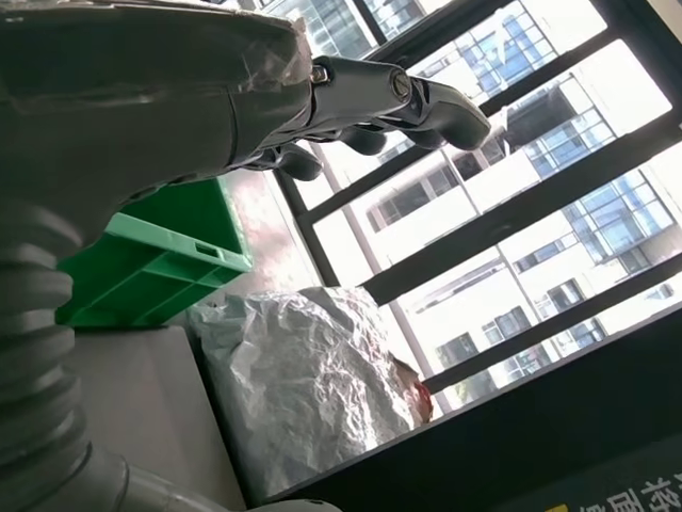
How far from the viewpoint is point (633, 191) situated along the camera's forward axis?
240.4 cm

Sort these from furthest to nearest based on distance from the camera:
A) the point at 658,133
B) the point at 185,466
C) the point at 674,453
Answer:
the point at 658,133
the point at 185,466
the point at 674,453

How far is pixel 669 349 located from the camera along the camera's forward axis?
0.699 feet

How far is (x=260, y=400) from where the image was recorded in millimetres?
392

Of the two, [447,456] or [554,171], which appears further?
[554,171]

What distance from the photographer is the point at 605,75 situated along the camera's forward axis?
8.075 ft

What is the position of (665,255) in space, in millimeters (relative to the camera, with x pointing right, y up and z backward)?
(1752, 3, -2325)

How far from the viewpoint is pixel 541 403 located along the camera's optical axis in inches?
9.14

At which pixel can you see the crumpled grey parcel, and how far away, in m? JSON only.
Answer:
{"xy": [305, 394], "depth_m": 0.414}

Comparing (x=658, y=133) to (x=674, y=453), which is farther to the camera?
(x=658, y=133)

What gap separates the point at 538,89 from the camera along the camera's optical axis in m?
2.62

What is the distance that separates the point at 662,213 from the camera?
2.34 m

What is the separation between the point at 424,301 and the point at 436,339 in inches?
9.86

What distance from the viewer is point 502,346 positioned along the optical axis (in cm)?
264.4

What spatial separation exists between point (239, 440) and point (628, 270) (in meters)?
2.63

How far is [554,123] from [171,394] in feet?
9.06

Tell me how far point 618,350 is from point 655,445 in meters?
0.05

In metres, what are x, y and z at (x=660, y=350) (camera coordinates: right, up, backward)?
(0.159, -0.047, -0.214)
